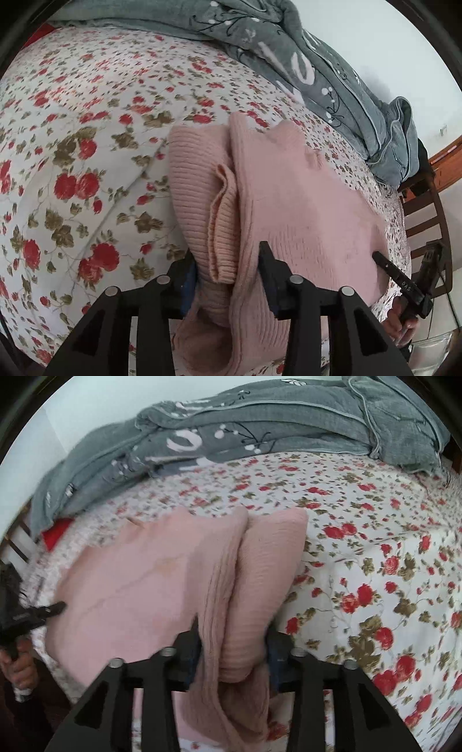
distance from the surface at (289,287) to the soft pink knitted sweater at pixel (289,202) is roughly 4.0 inches
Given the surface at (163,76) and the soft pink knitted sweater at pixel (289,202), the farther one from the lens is the surface at (163,76).
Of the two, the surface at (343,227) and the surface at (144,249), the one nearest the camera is the surface at (144,249).
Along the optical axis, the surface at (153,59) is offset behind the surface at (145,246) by 3.5 inches.
